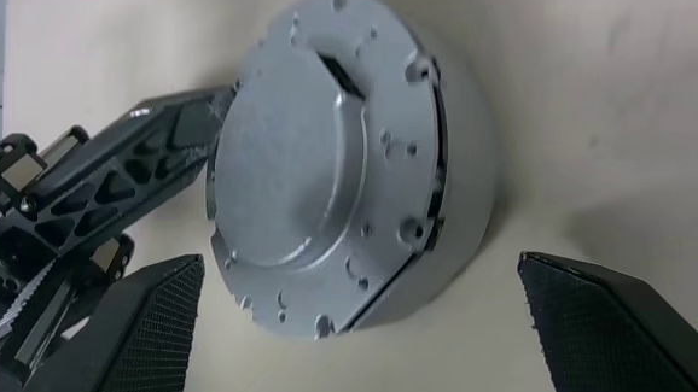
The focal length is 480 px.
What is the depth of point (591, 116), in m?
0.11
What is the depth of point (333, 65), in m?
0.12
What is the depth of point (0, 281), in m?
0.15
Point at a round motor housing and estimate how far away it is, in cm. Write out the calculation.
Position in the image: (353, 180)
Opposite edges: (305, 335), (402, 23)
Apparent size = sqrt((402 - 305)^2 + (335 - 23)^2) = 327 px
Physical size: about 7.9 cm
Distance = focal length * physical size / apparent size = 480 * 7.9 / 327 = 11.6 cm
